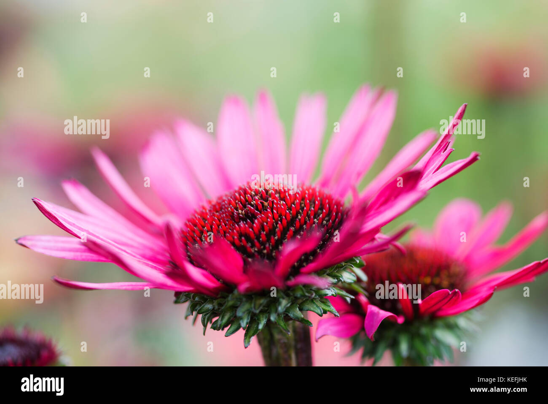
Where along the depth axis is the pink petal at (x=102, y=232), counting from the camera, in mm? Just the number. 128
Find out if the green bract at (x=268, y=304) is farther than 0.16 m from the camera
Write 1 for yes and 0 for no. 0
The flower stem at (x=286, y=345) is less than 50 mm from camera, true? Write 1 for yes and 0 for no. 0
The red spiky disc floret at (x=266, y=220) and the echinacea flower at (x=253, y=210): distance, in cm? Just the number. 0.5
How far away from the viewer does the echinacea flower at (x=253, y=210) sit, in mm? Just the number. 128
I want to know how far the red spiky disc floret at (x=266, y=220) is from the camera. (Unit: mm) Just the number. 125
